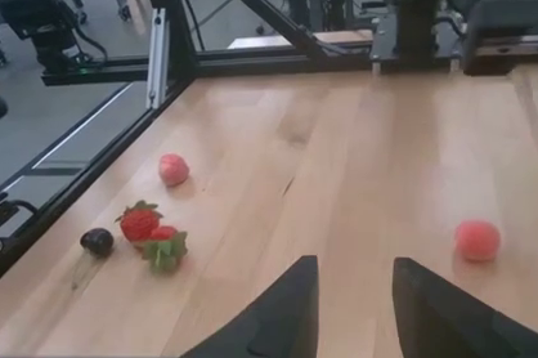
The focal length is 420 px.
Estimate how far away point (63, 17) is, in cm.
70.2
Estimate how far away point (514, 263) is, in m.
0.304
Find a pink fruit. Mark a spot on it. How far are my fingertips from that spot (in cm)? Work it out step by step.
Where the fingertips would meet: at (354, 288), depth ~ 10.9 cm
Pink fruit: at (175, 171), depth ~ 43.8 cm
Forward = object depth - fingertip depth = 43.8 - 10.9 = 32.9 cm
Right of the fingertips ~ -15.6 cm
Down from the fingertips ~ -6.7 cm
Distance = sqrt(forward**2 + right**2 + down**2) = sqrt(32.9**2 + (-15.6)**2 + (-6.7)**2) = 37.0 cm
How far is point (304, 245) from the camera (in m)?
0.347
